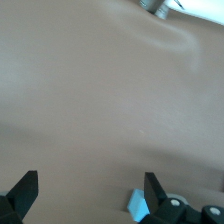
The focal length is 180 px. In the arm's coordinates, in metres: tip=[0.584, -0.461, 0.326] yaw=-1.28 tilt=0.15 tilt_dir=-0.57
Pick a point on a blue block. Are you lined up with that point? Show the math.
Blue block: at (138, 205)
Going straight down, the gripper lands at: (86, 138)
Offset right in the image: about 0.127 m
Offset up in the image: about -0.168 m
Image right, in the arm's axes = (cos(yaw), sin(yaw)) = (cos(-1.28), sin(-1.28)) = (0.287, -0.958)
Image up, in the arm's axes = (-sin(yaw), cos(yaw)) = (0.958, 0.287)
Move = offset right * image right + offset up * image up = 0.127 * (0.287, -0.958) + (-0.168) * (0.958, 0.287) = (-0.124, -0.170) m
Target = tip + move = (0.584, -0.461) + (-0.124, -0.170) = (0.460, -0.631) m
Length of the move = sqrt((-0.124)^2 + (-0.170)^2) = 0.210 m
Lined up (within 0.02 m)? 0.210 >= 0.02, so no
